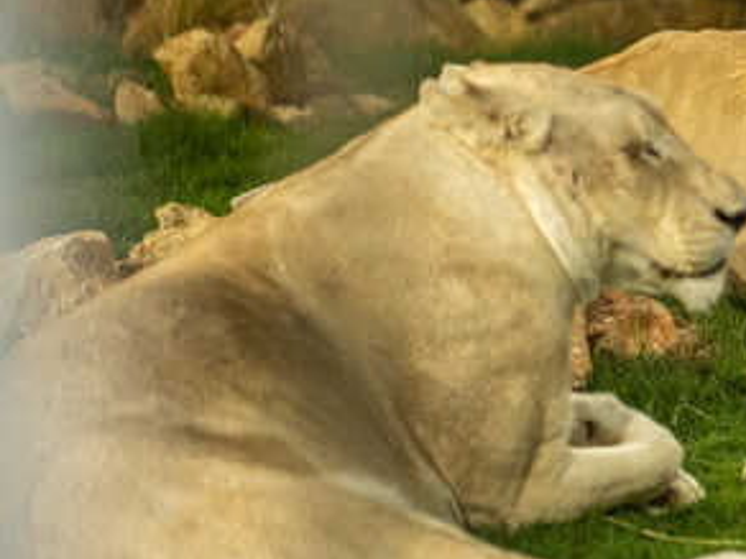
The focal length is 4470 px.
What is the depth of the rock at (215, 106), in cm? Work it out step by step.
Edges: (179, 103), (243, 113)
Actual span ~ 19.5 cm
Span in pixels = sqrt((243 - 179)**2 + (113 - 103)**2) = 65 px
Depth = focal length * actual span / span in pixels = 4470 * 19.5 / 65 = 1341.0 cm
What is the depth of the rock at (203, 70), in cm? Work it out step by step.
Edges: (154, 50), (266, 110)
Actual span ~ 38.2 cm
Span in pixels = sqrt((266 - 154)**2 + (110 - 50)**2) = 127 px
Depth = focal length * actual span / span in pixels = 4470 * 38.2 / 127 = 1344.5 cm
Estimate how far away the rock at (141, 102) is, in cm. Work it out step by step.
Edges: (112, 104), (164, 104)
Actual span ~ 15.3 cm
Span in pixels = 164 - 112 = 52 px
Depth = focal length * actual span / span in pixels = 4470 * 15.3 / 52 = 1315.2 cm
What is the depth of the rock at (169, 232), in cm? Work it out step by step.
Edges: (123, 265), (202, 208)
Actual span ~ 20.5 cm
Span in pixels = sqrt((202 - 123)**2 + (265 - 208)**2) = 97 px
Depth = focal length * actual span / span in pixels = 4470 * 20.5 / 97 = 944.7 cm
